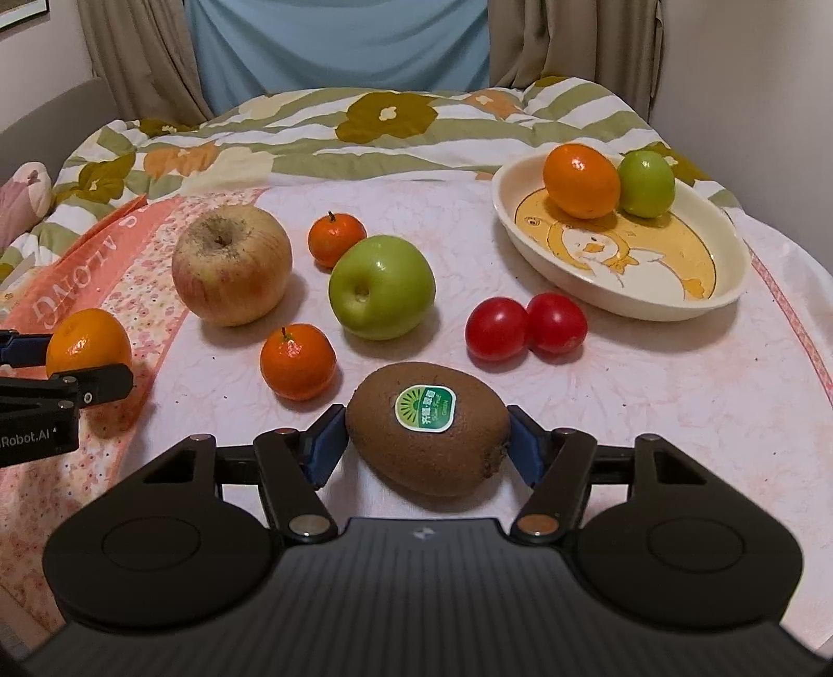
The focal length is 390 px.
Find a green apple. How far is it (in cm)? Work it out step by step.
Pixel: (382, 286)
Endpoints: (337, 319), (425, 258)
Apparent size = sqrt((425 - 337)^2 + (319 - 258)^2) = 107 px
True size ≈ 5.3 cm
Depth = focal length * true size / apparent size = 390 * 5.3 / 107 = 19.3 cm
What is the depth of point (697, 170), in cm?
67.2
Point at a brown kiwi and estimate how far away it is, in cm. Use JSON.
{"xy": [428, 428], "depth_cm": 11.5}
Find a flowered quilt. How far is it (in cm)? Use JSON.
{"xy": [313, 135], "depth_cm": 86.7}
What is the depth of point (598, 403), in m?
0.17
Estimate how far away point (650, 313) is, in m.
0.18
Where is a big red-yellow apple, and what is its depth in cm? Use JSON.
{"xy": [231, 265], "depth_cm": 18.2}
